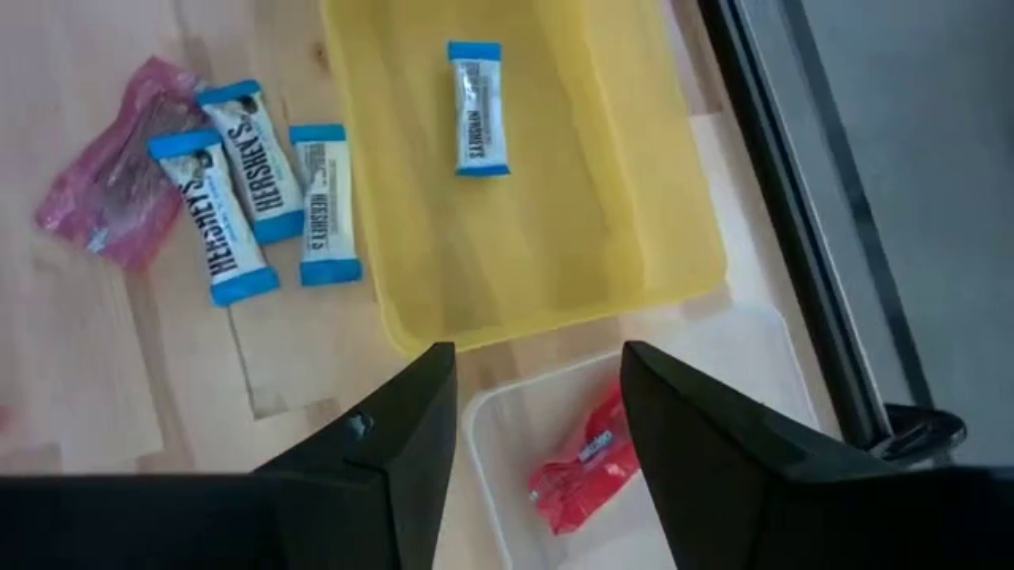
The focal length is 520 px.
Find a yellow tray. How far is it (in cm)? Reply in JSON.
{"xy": [561, 244], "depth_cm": 32.9}
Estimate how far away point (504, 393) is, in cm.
30.6
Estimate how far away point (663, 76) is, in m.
0.300
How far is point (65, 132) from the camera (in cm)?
27.0
